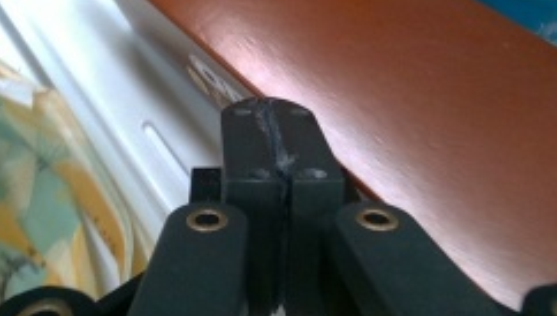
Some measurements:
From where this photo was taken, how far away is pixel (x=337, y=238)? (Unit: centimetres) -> 7.2 centimetres
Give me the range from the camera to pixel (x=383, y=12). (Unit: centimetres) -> 10.2 centimetres
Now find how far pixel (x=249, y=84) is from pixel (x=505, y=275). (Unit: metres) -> 0.055 metres
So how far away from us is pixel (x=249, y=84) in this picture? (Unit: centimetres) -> 9.9 centimetres
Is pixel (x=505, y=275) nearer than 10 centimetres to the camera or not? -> Yes
